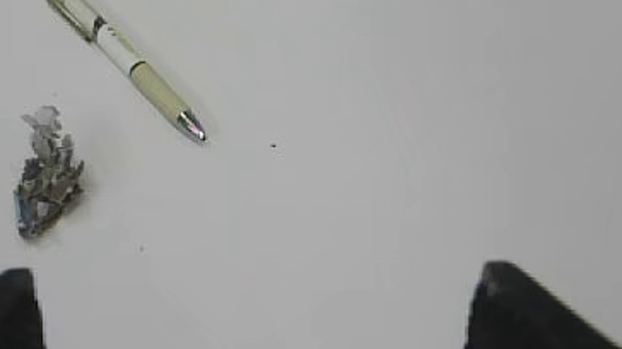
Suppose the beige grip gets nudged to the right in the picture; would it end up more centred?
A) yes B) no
A) yes
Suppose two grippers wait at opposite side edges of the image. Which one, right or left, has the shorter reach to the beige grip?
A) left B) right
A) left
